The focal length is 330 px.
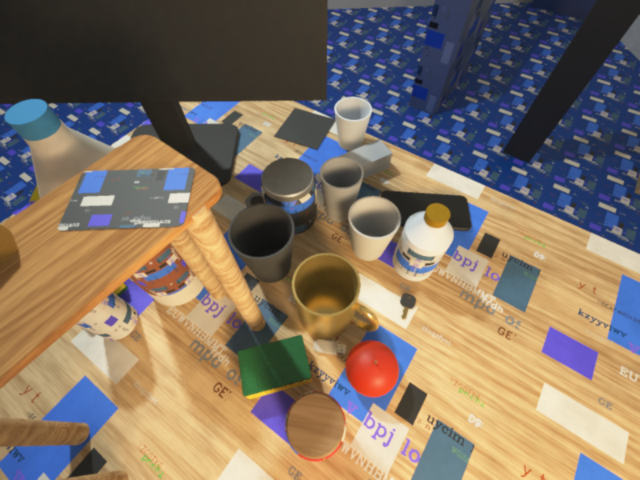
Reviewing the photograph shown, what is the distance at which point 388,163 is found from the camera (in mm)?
624

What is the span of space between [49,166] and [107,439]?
338 mm

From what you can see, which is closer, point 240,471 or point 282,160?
point 240,471

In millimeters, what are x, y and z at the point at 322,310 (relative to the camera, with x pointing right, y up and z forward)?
(3, -105, 486)

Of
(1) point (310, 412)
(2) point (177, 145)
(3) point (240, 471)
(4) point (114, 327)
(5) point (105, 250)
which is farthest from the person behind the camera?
(2) point (177, 145)

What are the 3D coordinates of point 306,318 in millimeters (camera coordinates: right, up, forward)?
(-18, -101, 422)

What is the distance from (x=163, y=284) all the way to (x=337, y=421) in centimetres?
27.7

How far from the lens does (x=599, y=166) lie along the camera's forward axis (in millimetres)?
1856

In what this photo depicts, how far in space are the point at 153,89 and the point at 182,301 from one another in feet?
1.122

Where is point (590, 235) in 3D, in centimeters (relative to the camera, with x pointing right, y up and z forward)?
(45.5, 0.7, 55.4)

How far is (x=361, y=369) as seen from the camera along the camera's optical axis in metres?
0.392

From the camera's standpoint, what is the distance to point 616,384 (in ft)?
1.426

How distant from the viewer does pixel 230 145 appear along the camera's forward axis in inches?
25.95

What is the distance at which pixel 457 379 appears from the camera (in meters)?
0.439

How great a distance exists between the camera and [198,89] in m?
0.529

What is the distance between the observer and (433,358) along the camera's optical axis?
453mm

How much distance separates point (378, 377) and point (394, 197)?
32.0 centimetres

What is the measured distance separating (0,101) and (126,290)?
0.387m

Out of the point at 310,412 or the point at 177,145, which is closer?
the point at 310,412

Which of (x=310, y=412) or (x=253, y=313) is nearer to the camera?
(x=310, y=412)

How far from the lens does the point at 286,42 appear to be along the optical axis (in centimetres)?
46.8

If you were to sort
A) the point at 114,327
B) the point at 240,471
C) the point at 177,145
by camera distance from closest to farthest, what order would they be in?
1. the point at 240,471
2. the point at 114,327
3. the point at 177,145

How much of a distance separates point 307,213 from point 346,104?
0.255 m
